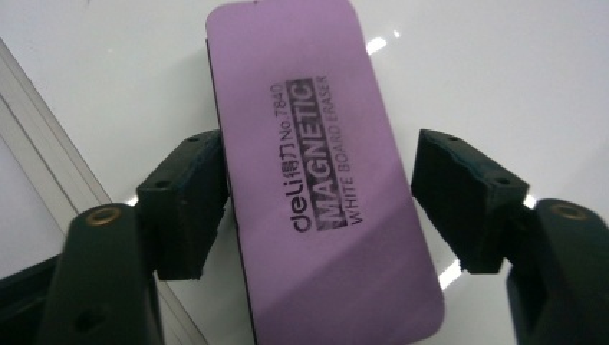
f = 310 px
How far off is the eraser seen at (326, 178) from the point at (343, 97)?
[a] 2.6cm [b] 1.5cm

[a]

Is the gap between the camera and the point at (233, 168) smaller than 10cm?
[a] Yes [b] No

[a]

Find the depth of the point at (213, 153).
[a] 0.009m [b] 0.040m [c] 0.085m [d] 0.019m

[c]

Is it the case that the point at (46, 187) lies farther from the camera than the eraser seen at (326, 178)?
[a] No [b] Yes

[b]

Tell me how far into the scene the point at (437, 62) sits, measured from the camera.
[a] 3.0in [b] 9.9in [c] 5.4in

[c]

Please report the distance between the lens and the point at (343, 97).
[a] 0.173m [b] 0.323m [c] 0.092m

[c]

